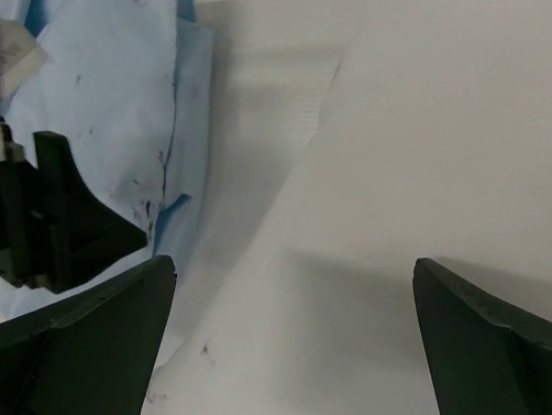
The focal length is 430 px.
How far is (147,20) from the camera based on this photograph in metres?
0.371

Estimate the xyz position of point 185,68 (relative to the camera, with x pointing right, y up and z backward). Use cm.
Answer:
(-7.4, 11.5, -36.4)

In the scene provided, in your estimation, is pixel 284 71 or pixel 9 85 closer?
pixel 9 85

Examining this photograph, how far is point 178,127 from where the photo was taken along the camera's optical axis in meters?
0.368

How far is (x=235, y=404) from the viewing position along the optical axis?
0.708 ft

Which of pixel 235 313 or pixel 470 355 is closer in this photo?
pixel 470 355

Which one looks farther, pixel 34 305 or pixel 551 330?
pixel 34 305

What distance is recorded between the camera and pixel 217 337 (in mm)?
230

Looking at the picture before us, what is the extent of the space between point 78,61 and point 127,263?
0.200m

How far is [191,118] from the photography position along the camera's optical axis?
370 mm

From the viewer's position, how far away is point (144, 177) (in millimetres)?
401

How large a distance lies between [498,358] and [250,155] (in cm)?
31.6

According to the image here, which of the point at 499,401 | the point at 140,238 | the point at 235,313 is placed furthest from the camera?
the point at 140,238

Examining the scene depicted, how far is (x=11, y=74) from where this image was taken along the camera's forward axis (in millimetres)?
249

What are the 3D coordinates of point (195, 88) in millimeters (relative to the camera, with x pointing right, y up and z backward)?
(-67, 100, -368)

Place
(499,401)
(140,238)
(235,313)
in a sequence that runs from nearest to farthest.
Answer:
(499,401) < (235,313) < (140,238)

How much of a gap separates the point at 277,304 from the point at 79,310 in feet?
0.385

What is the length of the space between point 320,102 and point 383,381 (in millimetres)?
242

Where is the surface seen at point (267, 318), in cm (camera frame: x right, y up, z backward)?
(-0.4, -5.3, -20.7)

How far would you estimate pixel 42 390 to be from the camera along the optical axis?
0.262 feet

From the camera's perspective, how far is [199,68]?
368 millimetres

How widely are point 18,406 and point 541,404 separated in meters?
0.085

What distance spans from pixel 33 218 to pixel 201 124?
0.152m
